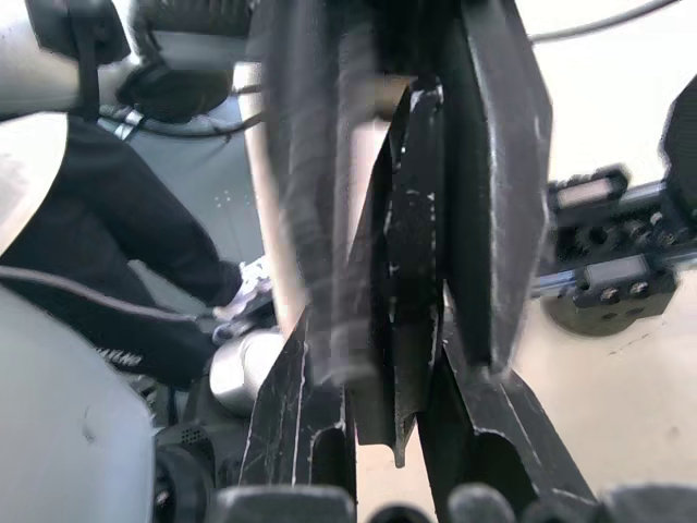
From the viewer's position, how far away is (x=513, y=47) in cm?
6.1

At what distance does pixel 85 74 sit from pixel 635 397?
309mm

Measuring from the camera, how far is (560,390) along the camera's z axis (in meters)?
0.201

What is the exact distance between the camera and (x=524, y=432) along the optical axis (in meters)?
0.059

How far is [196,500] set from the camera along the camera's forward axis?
1.092 ft

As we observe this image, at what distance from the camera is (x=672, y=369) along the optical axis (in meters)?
0.188

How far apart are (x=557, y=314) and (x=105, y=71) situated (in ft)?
0.860

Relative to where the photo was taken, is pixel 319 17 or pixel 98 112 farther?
pixel 98 112

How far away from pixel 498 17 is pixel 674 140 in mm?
115

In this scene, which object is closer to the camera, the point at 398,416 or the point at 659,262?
the point at 398,416

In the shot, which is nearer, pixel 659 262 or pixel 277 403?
pixel 277 403

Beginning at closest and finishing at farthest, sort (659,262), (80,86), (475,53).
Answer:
(475,53) < (659,262) < (80,86)

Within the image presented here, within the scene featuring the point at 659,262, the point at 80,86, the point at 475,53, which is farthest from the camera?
the point at 80,86

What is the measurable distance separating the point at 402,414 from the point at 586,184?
0.135m

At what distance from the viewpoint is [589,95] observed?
276 millimetres

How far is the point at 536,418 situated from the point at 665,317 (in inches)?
7.17

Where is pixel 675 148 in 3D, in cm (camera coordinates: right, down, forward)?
(10.7, -3.7, 14.1)

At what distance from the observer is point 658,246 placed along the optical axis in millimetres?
155

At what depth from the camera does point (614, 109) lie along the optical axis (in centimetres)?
26.4

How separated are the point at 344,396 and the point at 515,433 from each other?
24mm

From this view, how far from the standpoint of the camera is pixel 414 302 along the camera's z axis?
62mm

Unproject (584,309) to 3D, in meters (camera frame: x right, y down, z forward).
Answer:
(0.100, 0.022, 0.184)

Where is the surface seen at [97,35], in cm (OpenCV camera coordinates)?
(-12.6, -11.1, 20.8)
